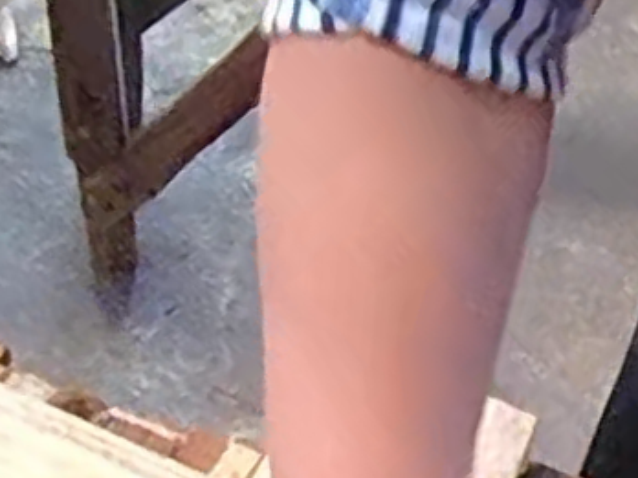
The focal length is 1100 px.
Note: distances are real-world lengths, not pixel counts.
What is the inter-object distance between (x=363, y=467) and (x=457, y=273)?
0.057m

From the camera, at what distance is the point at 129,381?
1.004 meters

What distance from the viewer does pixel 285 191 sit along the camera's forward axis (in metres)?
0.300

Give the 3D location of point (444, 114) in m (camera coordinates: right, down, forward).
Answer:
(0.032, -0.032, 0.282)

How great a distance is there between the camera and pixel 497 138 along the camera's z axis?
11.44 inches

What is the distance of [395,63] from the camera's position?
0.274 meters

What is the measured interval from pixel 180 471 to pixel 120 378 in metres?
0.516

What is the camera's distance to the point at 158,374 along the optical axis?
1.008 m

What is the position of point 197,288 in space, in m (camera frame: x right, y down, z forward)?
(-0.120, 0.049, 1.079)

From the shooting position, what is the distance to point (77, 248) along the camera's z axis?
113.2 cm

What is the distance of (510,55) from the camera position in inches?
11.35

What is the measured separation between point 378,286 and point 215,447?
11.63 inches

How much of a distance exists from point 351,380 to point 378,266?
30 millimetres

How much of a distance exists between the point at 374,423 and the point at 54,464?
26.4 centimetres

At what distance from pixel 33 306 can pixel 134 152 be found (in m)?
0.209

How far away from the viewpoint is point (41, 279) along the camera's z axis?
43.38 inches

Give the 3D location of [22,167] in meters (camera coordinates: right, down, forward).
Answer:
(-0.334, -0.080, 1.240)

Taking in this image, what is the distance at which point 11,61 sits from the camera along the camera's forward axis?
137.6 centimetres
